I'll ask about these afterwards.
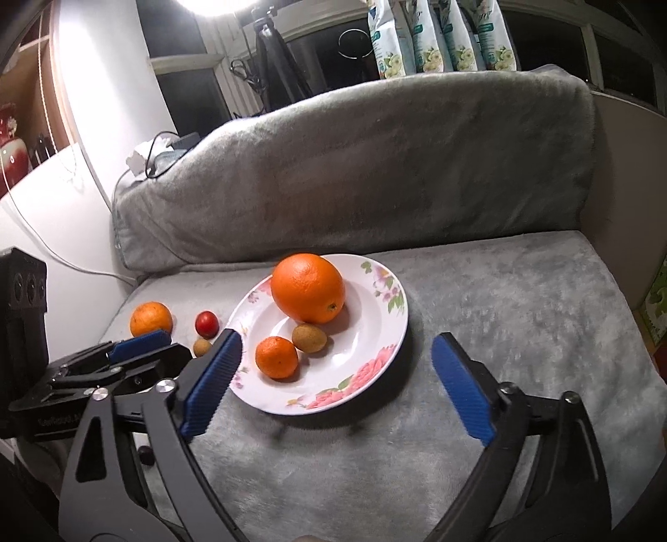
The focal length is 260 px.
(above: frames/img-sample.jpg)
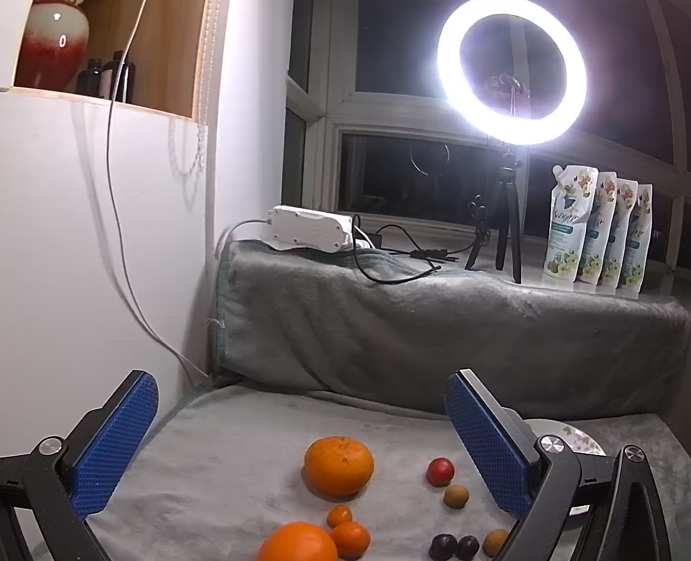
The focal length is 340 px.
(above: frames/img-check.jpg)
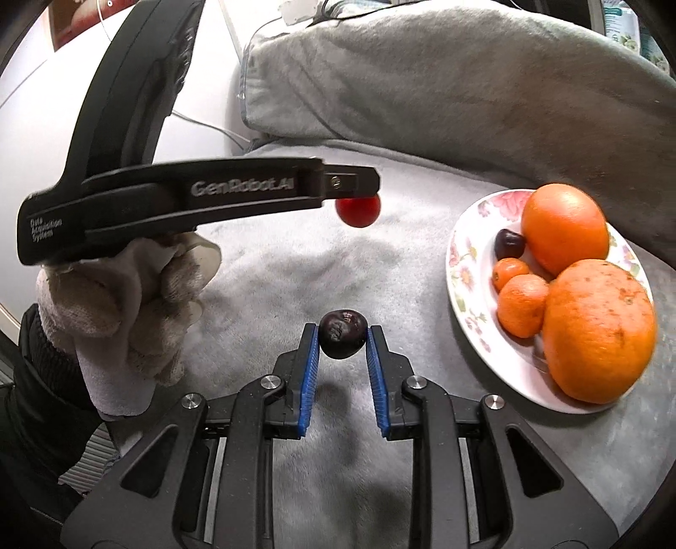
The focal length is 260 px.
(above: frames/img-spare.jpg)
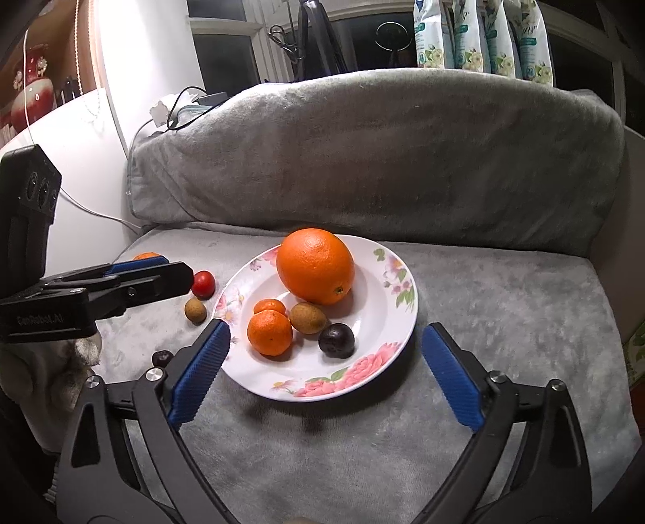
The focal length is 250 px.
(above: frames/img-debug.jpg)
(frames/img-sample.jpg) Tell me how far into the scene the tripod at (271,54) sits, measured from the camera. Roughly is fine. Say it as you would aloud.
Two hundred eighty-seven millimetres.
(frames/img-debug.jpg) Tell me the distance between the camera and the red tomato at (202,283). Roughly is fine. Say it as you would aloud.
Two hundred sixty-six millimetres.
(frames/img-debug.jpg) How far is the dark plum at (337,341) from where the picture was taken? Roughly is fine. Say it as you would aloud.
One hundred seventy-six millimetres.
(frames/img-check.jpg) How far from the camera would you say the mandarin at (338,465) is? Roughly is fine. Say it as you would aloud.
Three hundred eight millimetres.
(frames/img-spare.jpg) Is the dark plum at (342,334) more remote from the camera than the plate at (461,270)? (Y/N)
N.
